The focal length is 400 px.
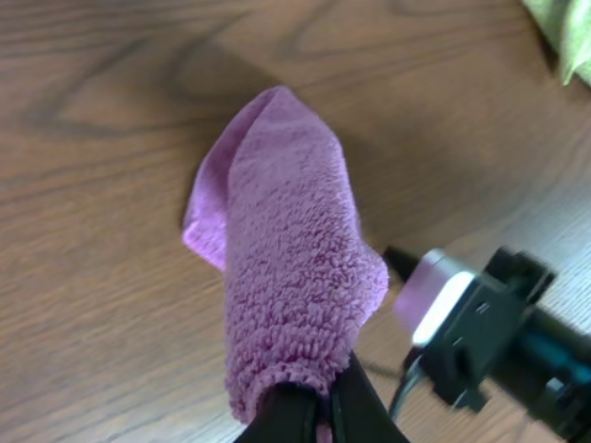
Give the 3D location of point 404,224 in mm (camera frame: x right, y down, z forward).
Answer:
(103, 3, 370)

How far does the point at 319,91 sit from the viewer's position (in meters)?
0.360

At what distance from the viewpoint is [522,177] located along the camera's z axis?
42.1 centimetres

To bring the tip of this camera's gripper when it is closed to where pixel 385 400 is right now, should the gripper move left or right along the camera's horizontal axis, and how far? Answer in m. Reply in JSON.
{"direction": "right", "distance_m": 0.074}

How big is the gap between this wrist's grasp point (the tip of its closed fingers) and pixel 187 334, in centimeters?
23.2

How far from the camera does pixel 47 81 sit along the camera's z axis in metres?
0.296

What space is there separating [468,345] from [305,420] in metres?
0.159

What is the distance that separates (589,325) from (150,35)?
53.0 centimetres

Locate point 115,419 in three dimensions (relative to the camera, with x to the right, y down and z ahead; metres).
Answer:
(-0.125, 0.138, 0.285)

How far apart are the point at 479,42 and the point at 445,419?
39.1 centimetres

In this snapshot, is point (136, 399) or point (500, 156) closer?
point (136, 399)

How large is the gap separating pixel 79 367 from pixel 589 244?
20.54 inches

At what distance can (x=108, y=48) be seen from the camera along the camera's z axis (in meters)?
0.311

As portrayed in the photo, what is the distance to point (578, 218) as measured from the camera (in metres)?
0.441

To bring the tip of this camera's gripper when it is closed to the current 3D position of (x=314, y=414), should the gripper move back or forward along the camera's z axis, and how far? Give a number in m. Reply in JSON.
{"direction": "back", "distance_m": 0.031}

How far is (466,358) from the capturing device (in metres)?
0.197

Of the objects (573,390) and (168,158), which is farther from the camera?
(168,158)

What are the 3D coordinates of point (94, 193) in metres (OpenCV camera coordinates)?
(-0.145, -0.020, 0.297)

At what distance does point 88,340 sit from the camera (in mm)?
286

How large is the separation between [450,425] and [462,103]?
0.319 metres

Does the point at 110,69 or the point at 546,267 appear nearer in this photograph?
the point at 546,267

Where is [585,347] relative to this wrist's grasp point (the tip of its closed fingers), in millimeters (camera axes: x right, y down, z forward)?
(148, 33, 104)

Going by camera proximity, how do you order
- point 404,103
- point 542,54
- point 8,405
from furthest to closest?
point 542,54, point 404,103, point 8,405

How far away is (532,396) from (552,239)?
0.282m

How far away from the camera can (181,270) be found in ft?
1.012

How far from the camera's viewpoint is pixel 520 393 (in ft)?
0.693

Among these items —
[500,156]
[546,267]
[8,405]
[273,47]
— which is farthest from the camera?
[500,156]
